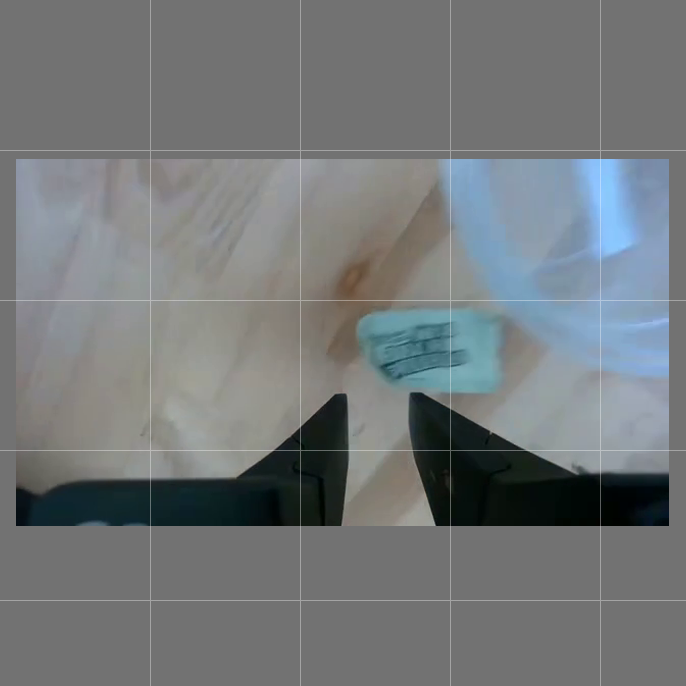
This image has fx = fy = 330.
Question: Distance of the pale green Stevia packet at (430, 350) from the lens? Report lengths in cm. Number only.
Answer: 12.1

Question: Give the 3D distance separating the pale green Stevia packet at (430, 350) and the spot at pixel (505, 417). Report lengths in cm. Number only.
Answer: 4.7

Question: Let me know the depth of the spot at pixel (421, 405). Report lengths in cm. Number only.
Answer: 9.5

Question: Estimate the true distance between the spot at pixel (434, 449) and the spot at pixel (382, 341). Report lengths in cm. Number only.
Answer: 4.9

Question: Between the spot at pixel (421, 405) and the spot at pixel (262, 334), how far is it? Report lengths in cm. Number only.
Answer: 6.3

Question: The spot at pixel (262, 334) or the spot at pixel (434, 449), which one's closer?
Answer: spot at pixel (434, 449)

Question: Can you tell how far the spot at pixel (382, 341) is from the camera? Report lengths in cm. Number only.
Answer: 12.2

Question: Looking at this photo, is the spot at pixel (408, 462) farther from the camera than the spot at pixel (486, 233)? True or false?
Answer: True

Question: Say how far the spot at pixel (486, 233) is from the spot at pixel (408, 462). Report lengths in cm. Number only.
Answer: 9.5

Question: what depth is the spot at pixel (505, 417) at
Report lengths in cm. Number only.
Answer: 13.5

